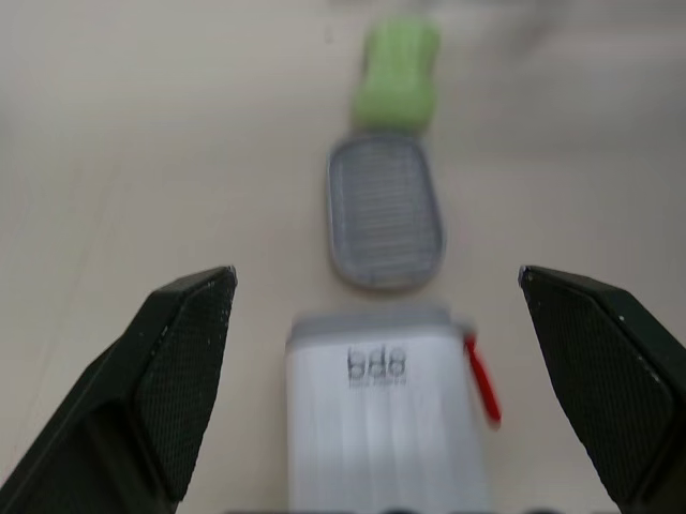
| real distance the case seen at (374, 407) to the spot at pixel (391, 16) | 25.9 centimeters. |
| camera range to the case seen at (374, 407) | 12.2 centimeters. |
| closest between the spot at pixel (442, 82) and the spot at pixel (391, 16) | The spot at pixel (442, 82). |
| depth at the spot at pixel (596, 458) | 7.5 centimeters. |
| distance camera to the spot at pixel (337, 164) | 21.8 centimeters. |
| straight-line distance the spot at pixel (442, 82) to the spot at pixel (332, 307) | 15.2 centimeters. |
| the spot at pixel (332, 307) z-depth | 17.3 centimeters. |
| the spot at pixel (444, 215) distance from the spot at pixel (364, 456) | 11.6 centimeters. |
